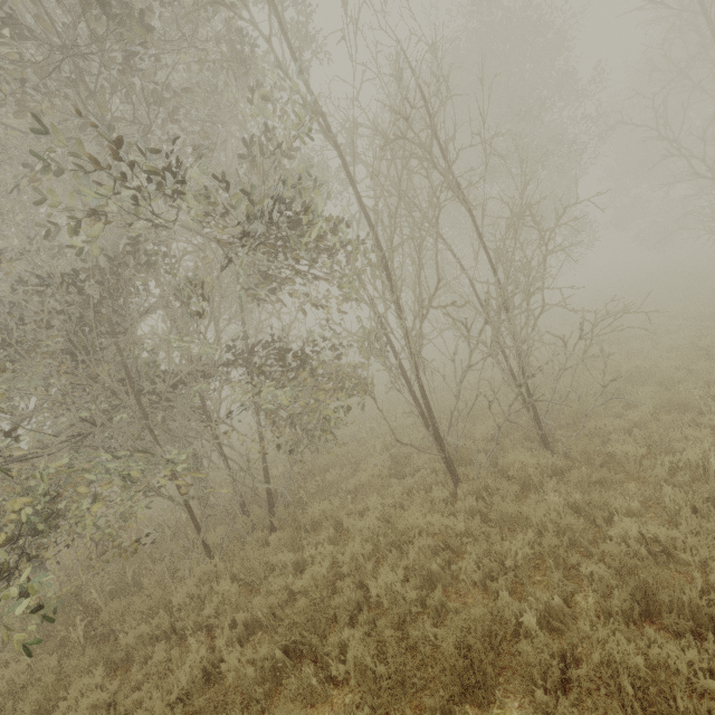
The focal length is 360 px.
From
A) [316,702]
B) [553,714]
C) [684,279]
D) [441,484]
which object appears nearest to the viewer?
[553,714]

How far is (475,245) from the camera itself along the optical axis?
24.3 m

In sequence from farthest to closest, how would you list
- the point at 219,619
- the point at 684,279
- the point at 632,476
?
the point at 684,279 → the point at 632,476 → the point at 219,619

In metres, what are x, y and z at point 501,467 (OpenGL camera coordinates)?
(2.68, -2.05, -6.67)

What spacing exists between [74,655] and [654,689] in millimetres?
7469

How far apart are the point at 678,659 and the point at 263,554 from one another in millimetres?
5579

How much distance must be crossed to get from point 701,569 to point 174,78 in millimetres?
12222

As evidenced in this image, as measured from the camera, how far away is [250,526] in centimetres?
753

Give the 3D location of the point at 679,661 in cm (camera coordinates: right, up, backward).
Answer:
(249, -235, -276)

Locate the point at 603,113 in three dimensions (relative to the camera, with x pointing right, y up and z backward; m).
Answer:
(11.71, 11.61, -17.00)

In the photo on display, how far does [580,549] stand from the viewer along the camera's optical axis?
15.5 feet

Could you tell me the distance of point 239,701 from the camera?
4.02m

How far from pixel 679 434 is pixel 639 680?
456 cm

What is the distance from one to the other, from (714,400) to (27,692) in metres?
12.0

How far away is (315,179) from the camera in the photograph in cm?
414

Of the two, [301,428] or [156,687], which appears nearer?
[156,687]

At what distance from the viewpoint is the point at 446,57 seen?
16.2 m

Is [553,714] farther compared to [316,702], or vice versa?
[316,702]

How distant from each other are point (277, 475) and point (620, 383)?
28.9 ft

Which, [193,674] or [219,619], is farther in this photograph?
[219,619]

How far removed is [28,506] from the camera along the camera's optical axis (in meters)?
4.94

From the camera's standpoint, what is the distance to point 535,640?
3.34 meters
